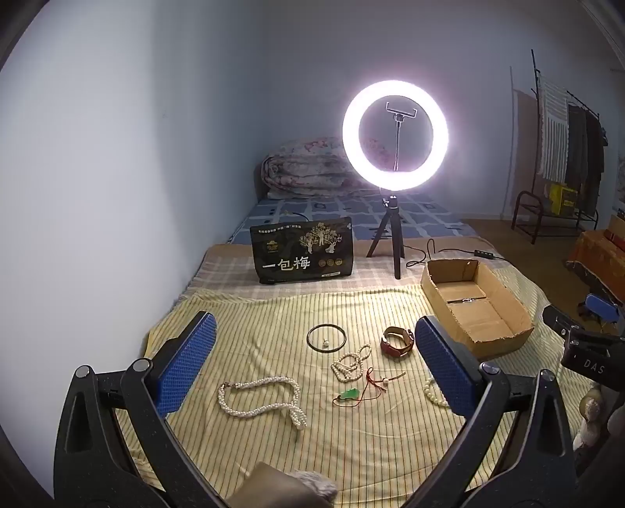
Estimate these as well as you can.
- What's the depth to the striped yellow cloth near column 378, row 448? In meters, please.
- 0.223m
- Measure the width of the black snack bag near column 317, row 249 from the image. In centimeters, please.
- 14.2cm
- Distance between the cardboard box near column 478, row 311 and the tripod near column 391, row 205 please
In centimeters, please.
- 33.2cm
